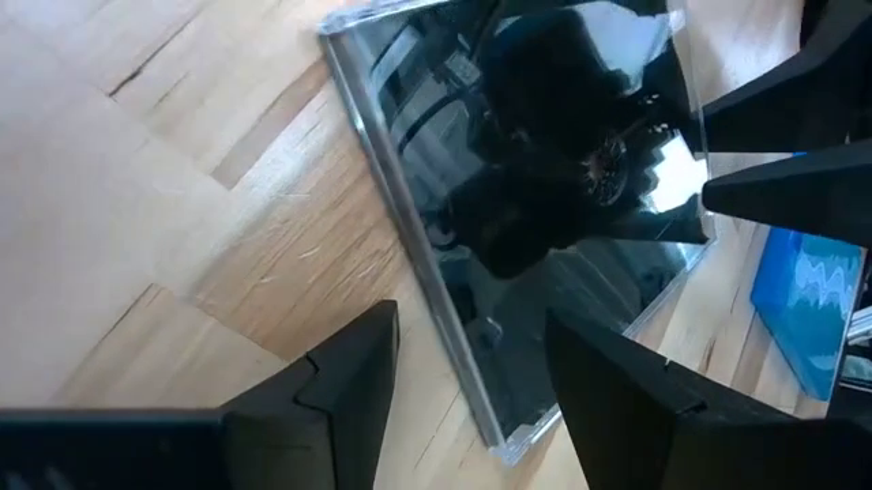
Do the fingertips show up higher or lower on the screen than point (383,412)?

higher

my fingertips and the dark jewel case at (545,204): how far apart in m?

0.046 m

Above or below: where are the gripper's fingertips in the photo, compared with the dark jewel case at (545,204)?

below

